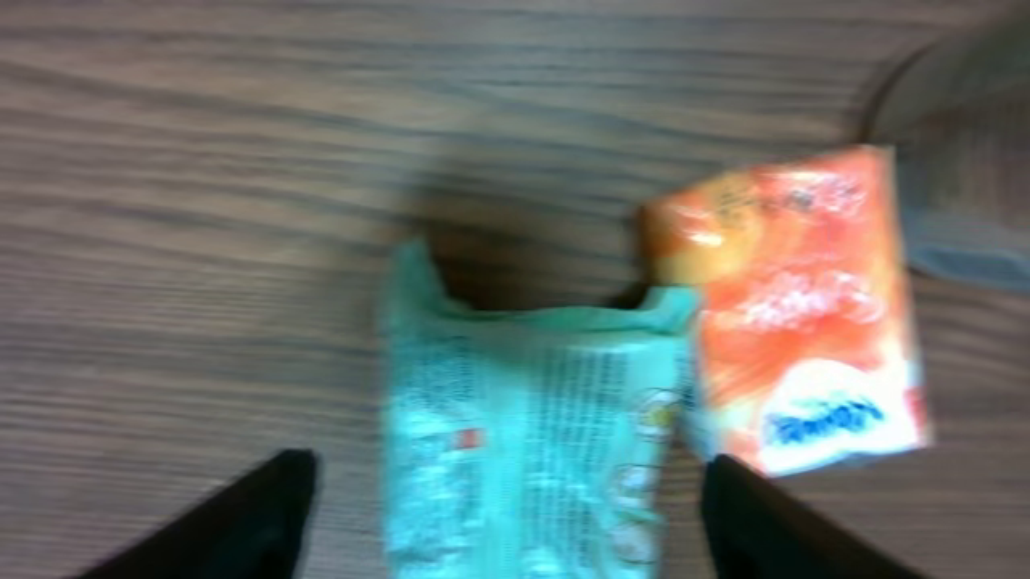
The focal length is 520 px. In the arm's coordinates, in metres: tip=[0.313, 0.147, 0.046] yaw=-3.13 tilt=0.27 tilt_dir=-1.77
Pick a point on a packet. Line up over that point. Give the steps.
Packet: pixel (778, 235)
Where the gripper would land: (499, 379)
Gap right in the image ≈ 0.064 m
Gap up in the image ≈ 0.042 m
Image right, in the arm's axes = (cos(yaw), sin(yaw)) = (cos(-3.13), sin(-3.13)) = (-1.000, -0.012)
Image up, in the arm's axes = (-sin(yaw), cos(yaw)) = (0.012, -1.000)
Move = gap right * image right + gap up * image up = 0.064 * (-1.000, -0.012) + 0.042 * (0.012, -1.000) = (-0.063, -0.043) m
New position = tip + move = (0.313, 0.147) + (-0.063, -0.043) = (0.250, 0.104) m
Length of the move = sqrt((-0.063)^2 + (-0.043)^2) = 0.076 m
Lined up before the move (within 0.02 m)? 0.076 >= 0.02, so no
